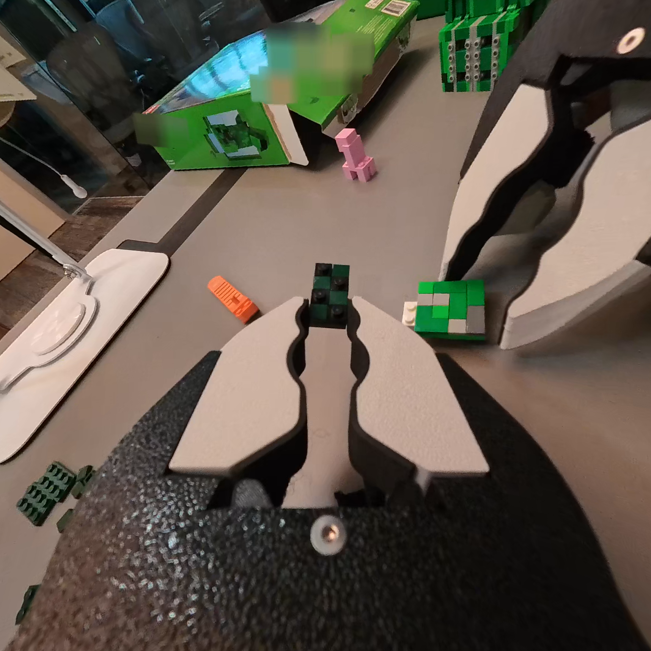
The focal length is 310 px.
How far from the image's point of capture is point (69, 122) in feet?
8.837

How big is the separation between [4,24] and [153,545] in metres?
5.673

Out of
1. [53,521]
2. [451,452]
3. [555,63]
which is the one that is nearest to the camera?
[451,452]

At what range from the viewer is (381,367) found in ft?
0.293

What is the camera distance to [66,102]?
2.560 metres

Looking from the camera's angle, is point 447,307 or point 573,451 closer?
point 573,451

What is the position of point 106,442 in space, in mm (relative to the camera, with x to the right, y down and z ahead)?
(-153, 82, 215)

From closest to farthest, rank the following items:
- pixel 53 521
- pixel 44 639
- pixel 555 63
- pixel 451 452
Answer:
pixel 44 639
pixel 451 452
pixel 555 63
pixel 53 521

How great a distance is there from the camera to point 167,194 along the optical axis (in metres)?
0.439

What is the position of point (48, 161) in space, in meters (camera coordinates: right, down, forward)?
(-2.594, -1.545, 2.853)

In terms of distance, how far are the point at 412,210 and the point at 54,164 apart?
13.176 feet

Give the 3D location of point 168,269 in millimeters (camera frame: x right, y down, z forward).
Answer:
(-163, -59, 317)

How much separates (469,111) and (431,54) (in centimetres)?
16.4

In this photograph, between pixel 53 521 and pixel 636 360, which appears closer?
pixel 636 360

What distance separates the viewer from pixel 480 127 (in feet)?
0.464

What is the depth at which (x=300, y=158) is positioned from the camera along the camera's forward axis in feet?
1.010

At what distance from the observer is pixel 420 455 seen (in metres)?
0.066

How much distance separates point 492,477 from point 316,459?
0.107m

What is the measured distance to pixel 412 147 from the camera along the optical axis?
273mm

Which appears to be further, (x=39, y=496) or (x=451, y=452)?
(x=39, y=496)

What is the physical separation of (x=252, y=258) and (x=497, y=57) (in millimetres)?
266

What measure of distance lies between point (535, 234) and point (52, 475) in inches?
13.82

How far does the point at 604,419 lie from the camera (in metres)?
0.121
